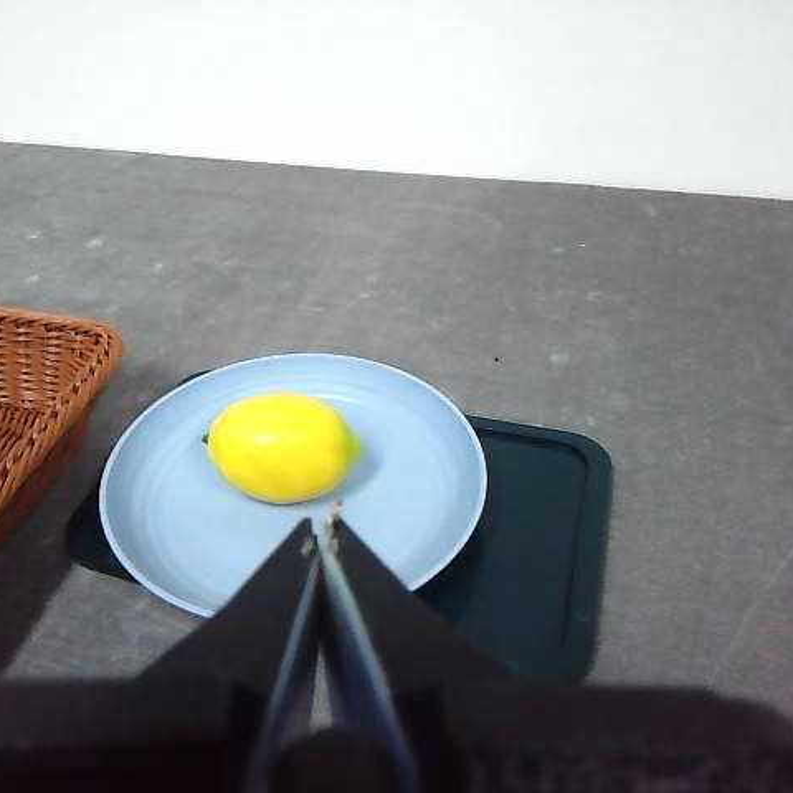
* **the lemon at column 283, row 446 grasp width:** 7.6 cm.
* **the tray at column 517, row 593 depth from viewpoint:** 34.8 cm.
